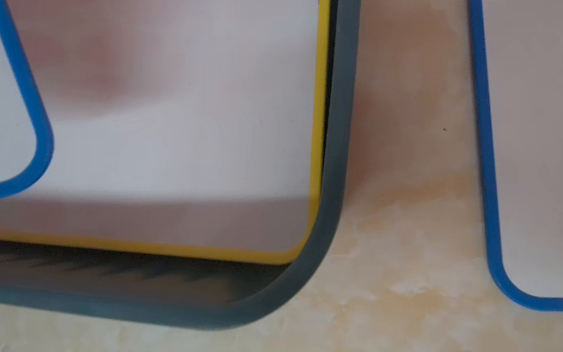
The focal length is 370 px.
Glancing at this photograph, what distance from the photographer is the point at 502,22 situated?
7.45 inches

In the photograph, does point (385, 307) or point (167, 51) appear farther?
point (167, 51)

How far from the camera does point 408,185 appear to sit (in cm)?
19.0

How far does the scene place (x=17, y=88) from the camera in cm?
13.5

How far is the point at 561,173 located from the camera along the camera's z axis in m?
0.171

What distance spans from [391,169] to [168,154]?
123 mm

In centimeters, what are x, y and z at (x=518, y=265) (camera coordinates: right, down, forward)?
(11.2, 4.0, 17.0)

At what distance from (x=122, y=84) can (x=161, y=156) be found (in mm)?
50

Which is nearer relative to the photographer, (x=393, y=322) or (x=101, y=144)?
(x=393, y=322)

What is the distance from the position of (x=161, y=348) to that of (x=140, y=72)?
0.498 feet

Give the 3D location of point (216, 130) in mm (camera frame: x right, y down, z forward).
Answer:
(-36, -22, 205)

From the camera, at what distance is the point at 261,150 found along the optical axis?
0.648 feet

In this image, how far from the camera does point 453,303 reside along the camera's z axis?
0.574ft

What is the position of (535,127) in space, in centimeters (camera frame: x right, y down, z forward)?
(12.3, -2.1, 17.7)

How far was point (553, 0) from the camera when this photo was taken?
184mm

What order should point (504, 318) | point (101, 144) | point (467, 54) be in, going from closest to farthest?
point (504, 318), point (467, 54), point (101, 144)

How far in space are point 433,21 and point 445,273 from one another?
0.123 meters

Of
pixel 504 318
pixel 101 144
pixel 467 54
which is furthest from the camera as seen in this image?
pixel 101 144

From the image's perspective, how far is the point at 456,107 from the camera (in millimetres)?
189

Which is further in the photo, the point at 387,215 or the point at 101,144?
the point at 101,144

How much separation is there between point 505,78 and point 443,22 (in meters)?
0.043

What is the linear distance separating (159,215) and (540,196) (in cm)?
19.5

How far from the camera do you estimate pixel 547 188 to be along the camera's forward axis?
0.564ft
